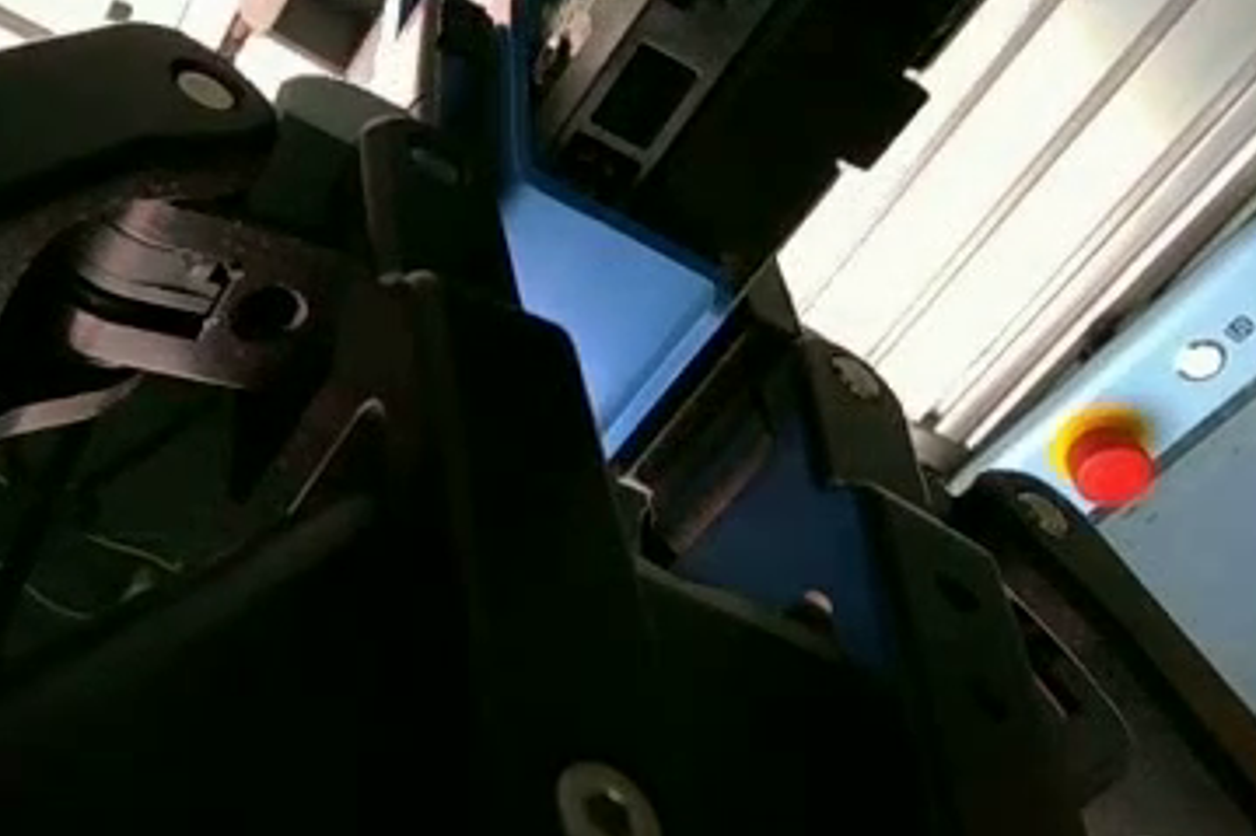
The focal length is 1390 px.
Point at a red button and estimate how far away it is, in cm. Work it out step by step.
Pixel: (1110, 466)
Opposite edges: (1068, 466), (1156, 466)
Apparent span = 1156 - 1068 = 88 px
True span ≈ 3.1 cm
Depth = focal length * true span / apparent span = 1390 * 3.1 / 88 = 49.0 cm
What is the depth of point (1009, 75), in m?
0.488
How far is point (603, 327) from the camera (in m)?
0.135
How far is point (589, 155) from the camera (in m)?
0.134
